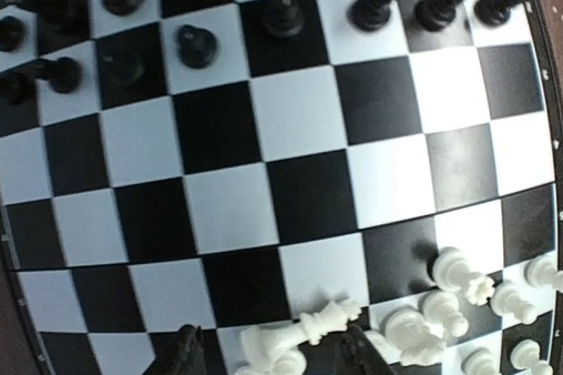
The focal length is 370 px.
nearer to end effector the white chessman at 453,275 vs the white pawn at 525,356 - the white chessman
